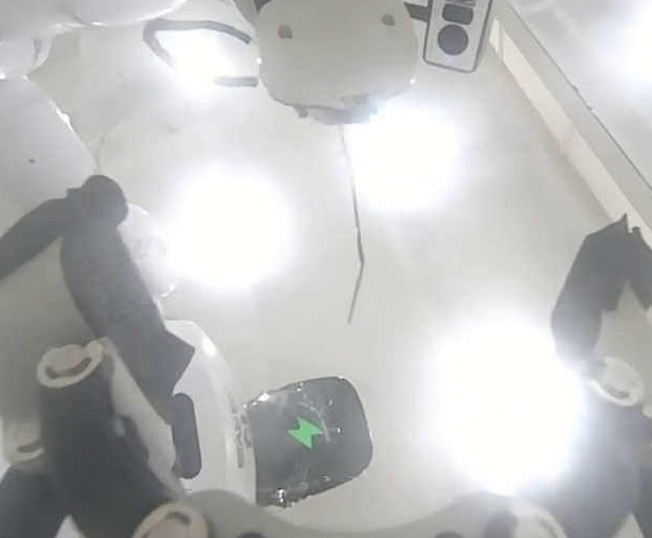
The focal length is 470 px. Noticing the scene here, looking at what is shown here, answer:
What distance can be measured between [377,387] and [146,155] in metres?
3.589

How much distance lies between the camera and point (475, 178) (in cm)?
484.2

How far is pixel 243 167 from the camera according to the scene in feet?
17.447

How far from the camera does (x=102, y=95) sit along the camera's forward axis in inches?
214.10

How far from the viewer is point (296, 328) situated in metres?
5.077

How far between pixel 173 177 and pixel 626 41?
497.3 cm

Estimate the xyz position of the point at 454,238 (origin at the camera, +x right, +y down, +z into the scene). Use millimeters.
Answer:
(1370, -347, 4821)

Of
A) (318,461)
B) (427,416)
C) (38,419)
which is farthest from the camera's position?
(427,416)

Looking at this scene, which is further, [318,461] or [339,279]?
[339,279]

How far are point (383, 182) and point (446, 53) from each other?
4962 millimetres

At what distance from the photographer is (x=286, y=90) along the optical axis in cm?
15.9

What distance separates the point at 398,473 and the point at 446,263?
80.38 inches

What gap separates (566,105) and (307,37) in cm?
505.4

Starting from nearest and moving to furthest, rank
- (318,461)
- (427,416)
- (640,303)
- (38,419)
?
(38,419) < (640,303) < (318,461) < (427,416)

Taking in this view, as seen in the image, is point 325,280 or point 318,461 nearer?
point 318,461

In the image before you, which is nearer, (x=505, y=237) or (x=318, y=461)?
(x=318, y=461)

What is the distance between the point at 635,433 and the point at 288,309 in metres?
5.077

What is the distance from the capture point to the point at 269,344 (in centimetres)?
509.0

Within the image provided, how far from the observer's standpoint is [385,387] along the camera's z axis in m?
4.779

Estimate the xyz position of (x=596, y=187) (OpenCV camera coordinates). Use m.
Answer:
(2.621, -0.801, 4.288)

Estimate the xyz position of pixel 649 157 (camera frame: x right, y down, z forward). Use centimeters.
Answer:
(295.8, -103.4, 399.0)

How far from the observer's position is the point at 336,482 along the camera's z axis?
2.229ft

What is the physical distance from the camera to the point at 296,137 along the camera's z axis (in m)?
5.277
